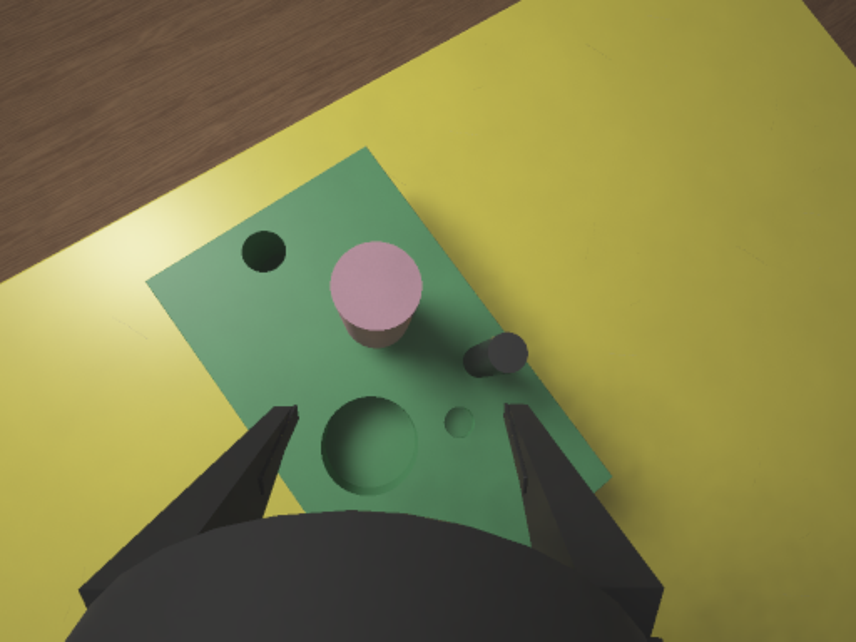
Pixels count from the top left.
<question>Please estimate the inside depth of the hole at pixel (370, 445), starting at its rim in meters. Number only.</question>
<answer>0.019</answer>
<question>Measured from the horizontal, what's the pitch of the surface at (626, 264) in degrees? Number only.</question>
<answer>0</answer>
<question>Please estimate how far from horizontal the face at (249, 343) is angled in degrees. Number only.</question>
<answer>0</answer>
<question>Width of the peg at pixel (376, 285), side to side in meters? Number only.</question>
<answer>0.032</answer>
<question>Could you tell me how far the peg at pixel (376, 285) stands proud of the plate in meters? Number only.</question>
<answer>0.064</answer>
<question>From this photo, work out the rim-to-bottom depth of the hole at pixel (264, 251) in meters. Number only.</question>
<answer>0.040</answer>
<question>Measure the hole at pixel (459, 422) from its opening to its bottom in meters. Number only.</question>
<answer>0.005</answer>
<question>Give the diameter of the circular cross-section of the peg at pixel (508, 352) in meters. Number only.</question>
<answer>0.016</answer>
